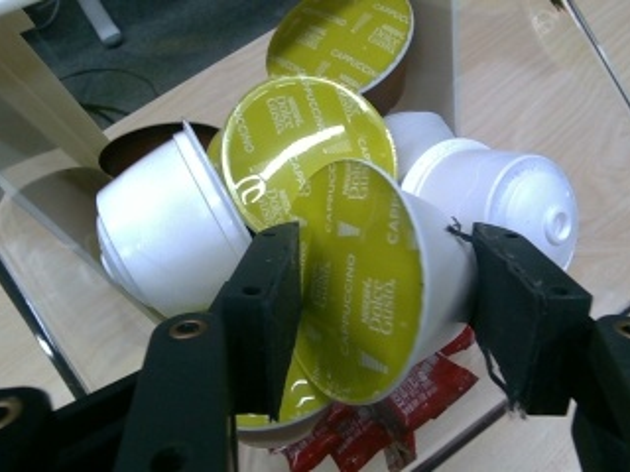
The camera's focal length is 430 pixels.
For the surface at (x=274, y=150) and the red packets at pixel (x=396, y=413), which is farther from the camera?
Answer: red packets at pixel (x=396, y=413)
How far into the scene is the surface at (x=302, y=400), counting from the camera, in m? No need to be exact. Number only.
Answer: 0.10
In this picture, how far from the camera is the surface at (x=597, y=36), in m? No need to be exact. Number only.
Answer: 0.40
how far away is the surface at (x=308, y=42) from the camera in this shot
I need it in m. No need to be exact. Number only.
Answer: 0.14
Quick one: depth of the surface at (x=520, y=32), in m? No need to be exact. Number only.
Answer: 0.41
